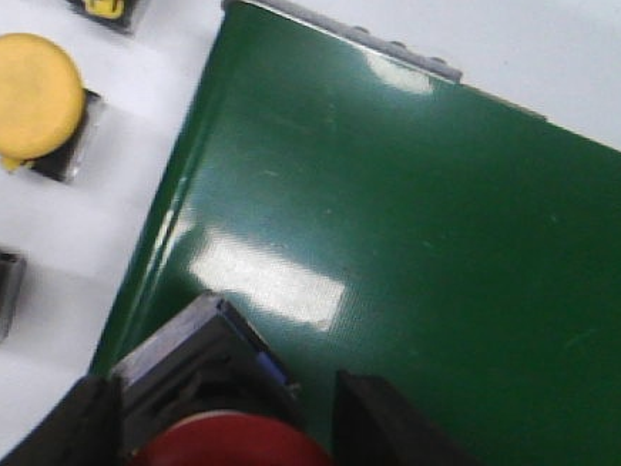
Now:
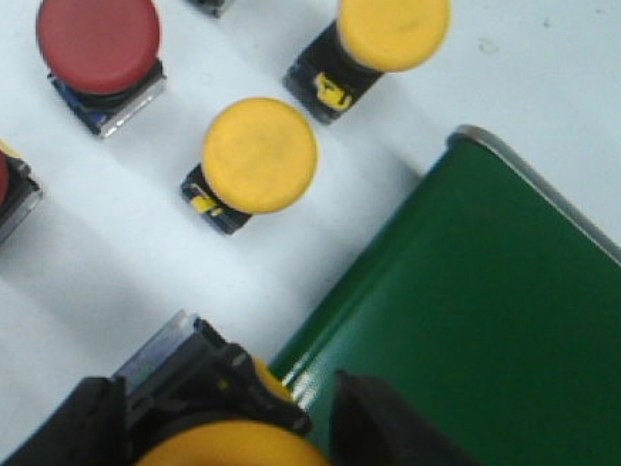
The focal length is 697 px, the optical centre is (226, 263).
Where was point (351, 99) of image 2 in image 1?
[123, 2]
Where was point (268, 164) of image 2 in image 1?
[29, 101]
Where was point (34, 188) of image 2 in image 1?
out of view
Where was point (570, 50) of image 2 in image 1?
out of view
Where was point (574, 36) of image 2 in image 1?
out of view
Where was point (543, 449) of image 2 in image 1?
[411, 287]
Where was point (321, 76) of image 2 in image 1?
out of view
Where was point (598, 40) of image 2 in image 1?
out of view
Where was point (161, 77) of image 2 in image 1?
out of view
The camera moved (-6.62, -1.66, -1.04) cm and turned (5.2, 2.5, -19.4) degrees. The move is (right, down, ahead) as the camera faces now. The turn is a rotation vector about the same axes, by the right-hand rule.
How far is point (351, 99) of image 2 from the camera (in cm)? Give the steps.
In image 1: (123, 2)
Lens distortion: small
With the camera's turn undone = (123, 2) rotated by (-5.2, -2.5, 19.4) degrees = (176, 46)
Parallax in x = 176 - 351 = -175 px
Pixels from centre = 176 - 226 = -50 px
Depth = (focal length * move right - pixels from centre * move ahead) / parallax = (697 * (-6.62) - (-50) * (-1.04)) / (-175) = (-4614.14 - 52) / (-175) = -4666.14 / (-175) = 26.7 cm
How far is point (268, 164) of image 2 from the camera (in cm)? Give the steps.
In image 1: (29, 101)
Lens distortion: small
With the camera's turn undone = (29, 101) rotated by (-5.2, -2.5, 19.4) degrees = (55, 104)
Parallax in x = 55 - 268 = -213 px
Pixels from centre = 55 - 226 = -171 px
Depth = (focal length * move right - pixels from centre * move ahead) / parallax = (697 * (-6.62) - (-171) * (-1.04)) / (-213) = (-4614.14 - 177.84) / (-213) = -4791.98 / (-213) = 22.5 cm
